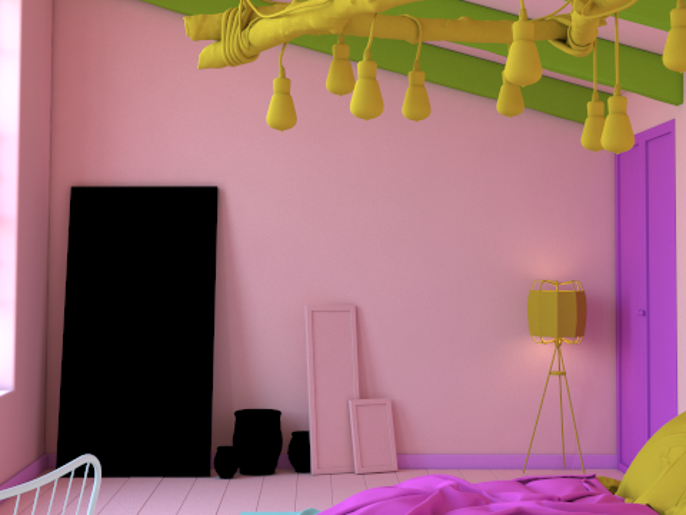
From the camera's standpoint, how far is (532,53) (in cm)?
338

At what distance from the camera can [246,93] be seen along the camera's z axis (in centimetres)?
1002

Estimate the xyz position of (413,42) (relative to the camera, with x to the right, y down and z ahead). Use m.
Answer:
(0.25, -0.76, 4.42)

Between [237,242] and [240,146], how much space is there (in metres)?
0.76

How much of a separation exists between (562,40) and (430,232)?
17.6ft

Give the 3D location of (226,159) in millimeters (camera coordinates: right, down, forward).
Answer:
(-922, -777, 10014)

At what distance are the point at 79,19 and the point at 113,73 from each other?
0.51 m

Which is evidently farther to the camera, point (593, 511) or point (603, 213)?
point (603, 213)

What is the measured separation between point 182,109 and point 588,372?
12.6 ft

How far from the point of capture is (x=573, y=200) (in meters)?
10.1

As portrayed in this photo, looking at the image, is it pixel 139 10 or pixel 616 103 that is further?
pixel 139 10

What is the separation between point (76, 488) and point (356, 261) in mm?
2734

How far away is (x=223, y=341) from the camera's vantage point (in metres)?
10.0

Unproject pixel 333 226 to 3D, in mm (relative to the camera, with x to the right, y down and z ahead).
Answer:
(-73, -245, 10028)

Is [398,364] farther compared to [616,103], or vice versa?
[398,364]

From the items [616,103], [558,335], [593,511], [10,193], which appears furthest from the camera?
[558,335]

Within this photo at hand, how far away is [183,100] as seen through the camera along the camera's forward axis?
32.8 feet

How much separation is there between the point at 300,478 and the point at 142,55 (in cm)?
352

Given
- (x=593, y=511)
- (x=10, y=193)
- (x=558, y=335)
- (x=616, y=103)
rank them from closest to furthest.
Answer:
(x=616, y=103)
(x=593, y=511)
(x=10, y=193)
(x=558, y=335)

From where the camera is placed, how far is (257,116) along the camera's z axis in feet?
32.9

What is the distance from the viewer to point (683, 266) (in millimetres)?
8239

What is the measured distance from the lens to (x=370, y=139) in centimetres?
1004

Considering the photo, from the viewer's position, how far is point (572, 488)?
6.91m
